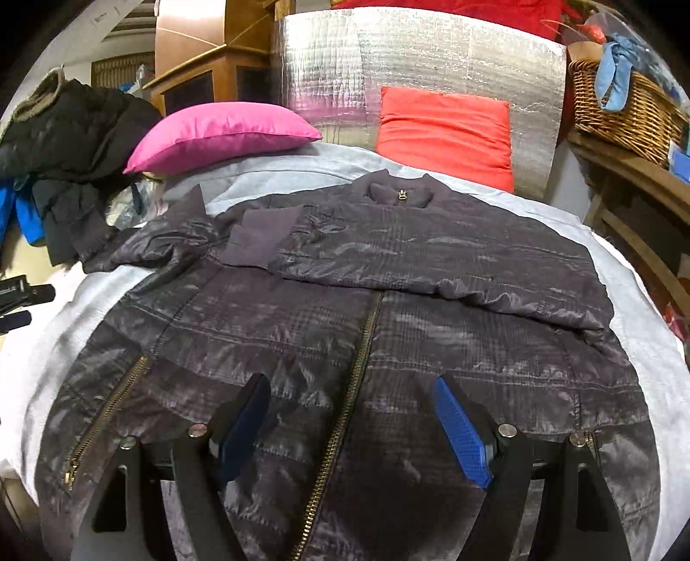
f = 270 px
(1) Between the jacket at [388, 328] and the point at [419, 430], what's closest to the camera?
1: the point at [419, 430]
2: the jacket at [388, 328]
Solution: 1
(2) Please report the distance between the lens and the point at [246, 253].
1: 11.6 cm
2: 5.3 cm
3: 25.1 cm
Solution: 3
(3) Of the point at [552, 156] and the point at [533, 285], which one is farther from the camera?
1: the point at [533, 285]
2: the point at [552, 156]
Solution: 2
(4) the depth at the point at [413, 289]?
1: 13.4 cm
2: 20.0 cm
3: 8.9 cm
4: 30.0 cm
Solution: 2
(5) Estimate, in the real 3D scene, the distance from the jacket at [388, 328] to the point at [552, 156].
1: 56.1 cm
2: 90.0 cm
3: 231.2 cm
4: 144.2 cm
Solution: 2
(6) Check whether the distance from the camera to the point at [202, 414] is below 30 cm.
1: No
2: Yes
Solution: 2
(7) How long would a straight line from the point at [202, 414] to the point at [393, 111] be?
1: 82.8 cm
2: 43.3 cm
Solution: 1
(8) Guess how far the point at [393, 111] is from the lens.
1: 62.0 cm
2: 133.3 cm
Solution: 1
